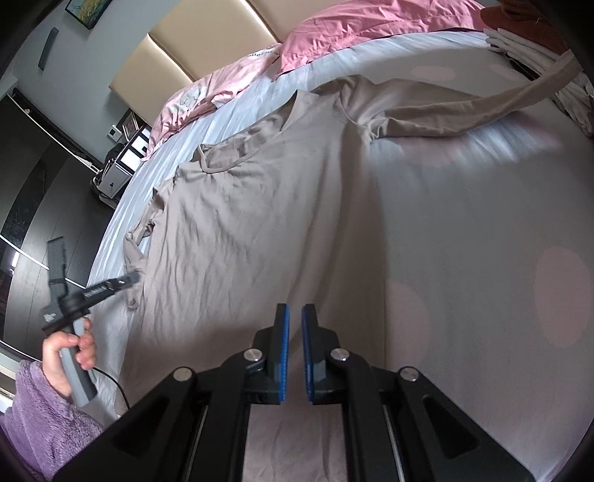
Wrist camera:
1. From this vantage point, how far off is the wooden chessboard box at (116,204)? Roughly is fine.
The camera can't see the wooden chessboard box from here.
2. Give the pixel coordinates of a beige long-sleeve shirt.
(241,222)
